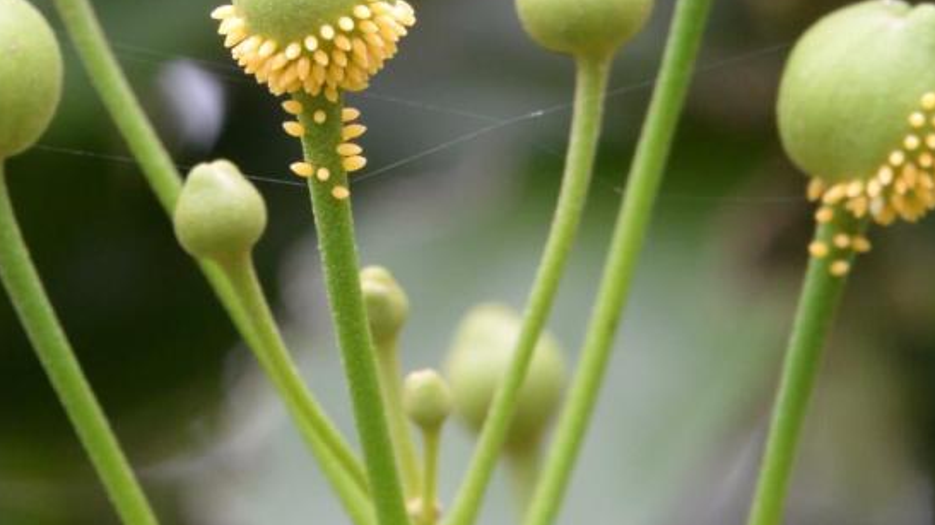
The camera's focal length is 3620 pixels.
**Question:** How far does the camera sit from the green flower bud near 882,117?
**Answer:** 16.0 centimetres

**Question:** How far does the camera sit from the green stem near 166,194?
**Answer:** 16.5 centimetres

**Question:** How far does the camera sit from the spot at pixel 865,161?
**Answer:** 16.1 centimetres

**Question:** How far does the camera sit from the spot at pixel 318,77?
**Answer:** 15.2 centimetres

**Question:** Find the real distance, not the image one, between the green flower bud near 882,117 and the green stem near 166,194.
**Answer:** 3.3 centimetres

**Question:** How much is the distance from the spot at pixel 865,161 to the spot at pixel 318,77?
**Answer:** 2.6 centimetres

